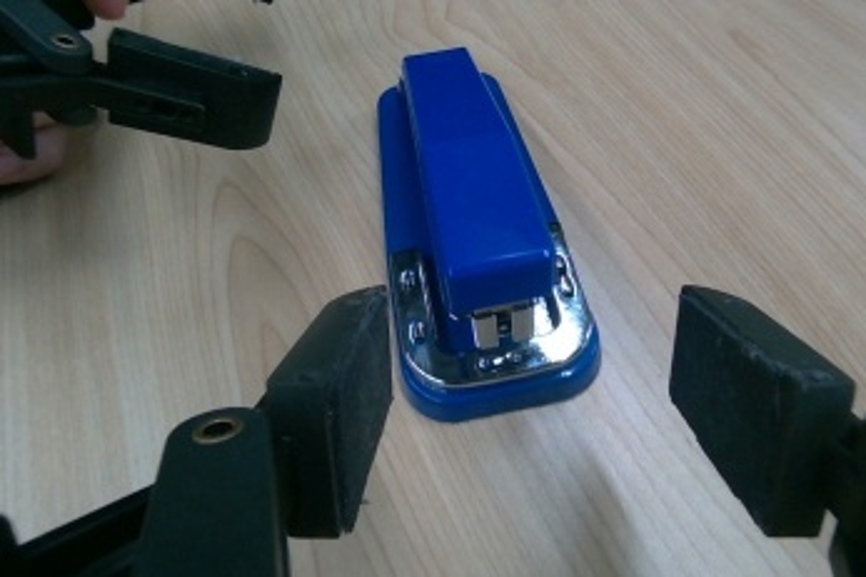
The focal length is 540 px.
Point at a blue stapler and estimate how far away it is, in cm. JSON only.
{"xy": [497, 330], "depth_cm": 14.2}
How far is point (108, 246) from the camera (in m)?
0.192
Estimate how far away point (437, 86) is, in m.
0.156
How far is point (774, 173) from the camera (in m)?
0.196
